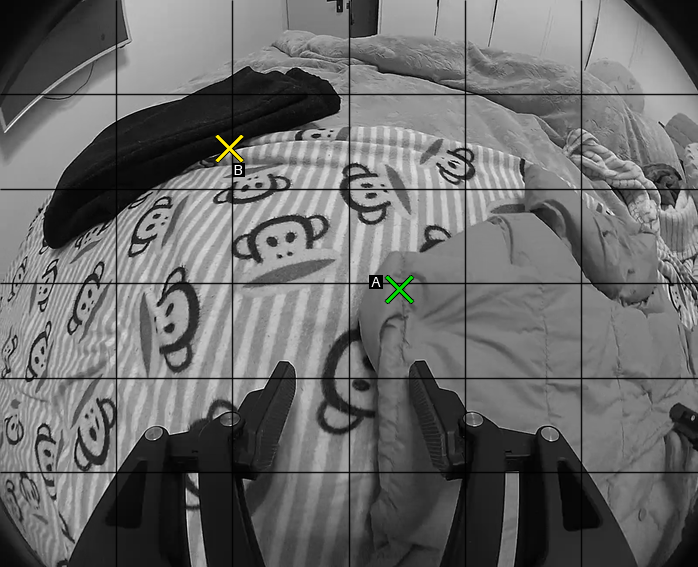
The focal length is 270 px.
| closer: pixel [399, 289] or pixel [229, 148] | pixel [399, 289] |
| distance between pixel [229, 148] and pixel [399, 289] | 11.1 in |
